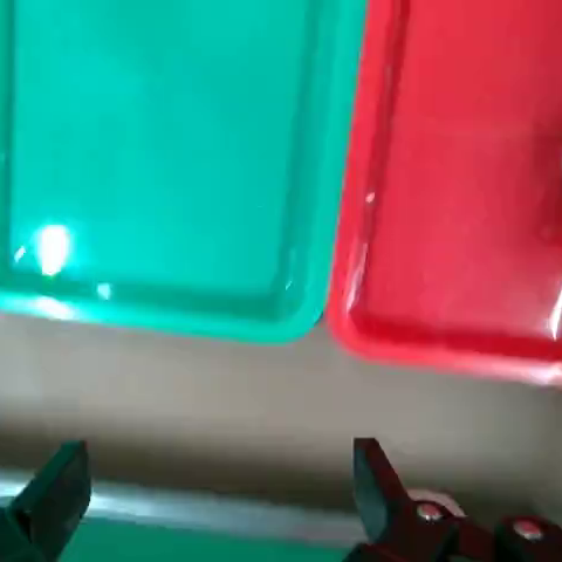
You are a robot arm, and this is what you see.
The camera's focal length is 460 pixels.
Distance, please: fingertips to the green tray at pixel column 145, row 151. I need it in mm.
about 231 millimetres

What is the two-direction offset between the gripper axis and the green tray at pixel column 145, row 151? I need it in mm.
left 66 millimetres / up 128 millimetres

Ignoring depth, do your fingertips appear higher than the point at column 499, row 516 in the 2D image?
yes

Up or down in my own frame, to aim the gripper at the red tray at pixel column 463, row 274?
up

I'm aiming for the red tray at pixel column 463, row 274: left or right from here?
right

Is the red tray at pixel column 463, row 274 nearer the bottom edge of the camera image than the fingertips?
no

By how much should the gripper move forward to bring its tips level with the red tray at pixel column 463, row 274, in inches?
about 6.8 inches

